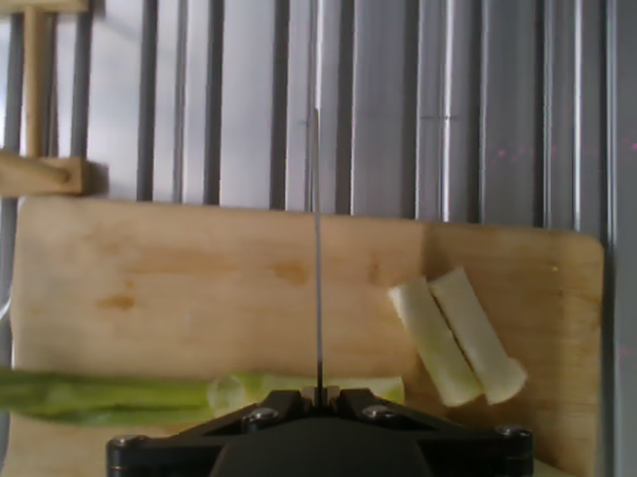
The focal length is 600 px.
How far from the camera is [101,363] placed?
1.128 feet

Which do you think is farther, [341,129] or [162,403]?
[341,129]

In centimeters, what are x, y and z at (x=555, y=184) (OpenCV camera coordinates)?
(14.3, -3.2, 36.0)

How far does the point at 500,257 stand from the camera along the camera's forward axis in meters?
0.344

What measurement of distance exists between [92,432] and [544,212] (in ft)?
0.958

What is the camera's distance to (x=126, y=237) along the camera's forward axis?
347 millimetres

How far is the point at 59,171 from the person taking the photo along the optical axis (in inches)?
13.43

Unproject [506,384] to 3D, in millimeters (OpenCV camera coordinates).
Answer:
(102, 80, 325)

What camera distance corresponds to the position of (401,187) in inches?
14.22

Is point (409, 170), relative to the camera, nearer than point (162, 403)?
No

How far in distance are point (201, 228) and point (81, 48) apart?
5.32 inches

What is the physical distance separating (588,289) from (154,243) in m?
0.251

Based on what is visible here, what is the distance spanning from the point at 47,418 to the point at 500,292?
0.259 m

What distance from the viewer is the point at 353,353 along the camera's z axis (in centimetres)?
34.3

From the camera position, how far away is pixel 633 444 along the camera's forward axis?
0.350 m

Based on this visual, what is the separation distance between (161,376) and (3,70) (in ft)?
0.682

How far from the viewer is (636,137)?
14.18 inches

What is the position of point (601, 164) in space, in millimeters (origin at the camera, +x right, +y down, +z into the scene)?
(171, -45, 360)

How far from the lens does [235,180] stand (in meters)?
0.363

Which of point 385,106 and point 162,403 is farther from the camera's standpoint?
point 385,106

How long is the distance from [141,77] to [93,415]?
0.648ft
